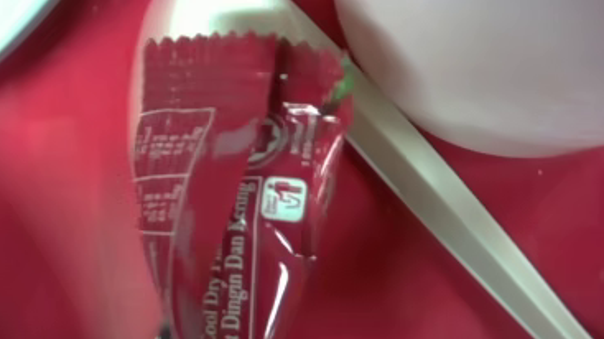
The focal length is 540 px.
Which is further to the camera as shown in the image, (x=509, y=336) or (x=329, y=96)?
(x=509, y=336)

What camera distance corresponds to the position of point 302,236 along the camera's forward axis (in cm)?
7.8

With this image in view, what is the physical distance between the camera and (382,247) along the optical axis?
0.109m

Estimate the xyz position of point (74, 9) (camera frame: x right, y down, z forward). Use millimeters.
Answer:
(-46, -32, 103)

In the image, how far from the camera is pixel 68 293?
0.346ft

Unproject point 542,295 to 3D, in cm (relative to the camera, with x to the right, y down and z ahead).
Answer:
(4.5, 2.4, 10.7)

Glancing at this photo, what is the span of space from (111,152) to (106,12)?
0.028m

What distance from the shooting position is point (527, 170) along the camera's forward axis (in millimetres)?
110

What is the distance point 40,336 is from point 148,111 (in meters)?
0.060

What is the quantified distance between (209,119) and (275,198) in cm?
1.5

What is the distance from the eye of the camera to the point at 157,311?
0.352ft

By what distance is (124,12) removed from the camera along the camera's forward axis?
10.4cm

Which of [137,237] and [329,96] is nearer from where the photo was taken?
[329,96]

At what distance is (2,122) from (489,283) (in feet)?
0.335

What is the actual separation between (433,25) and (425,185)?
30 mm

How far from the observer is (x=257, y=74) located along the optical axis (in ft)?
0.261

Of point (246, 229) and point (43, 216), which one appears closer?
point (246, 229)

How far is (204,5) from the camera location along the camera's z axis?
0.334 feet

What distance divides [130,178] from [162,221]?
0.029 metres

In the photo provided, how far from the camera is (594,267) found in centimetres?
11.2

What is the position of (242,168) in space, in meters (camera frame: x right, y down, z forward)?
(-0.009, 0.000, 0.078)
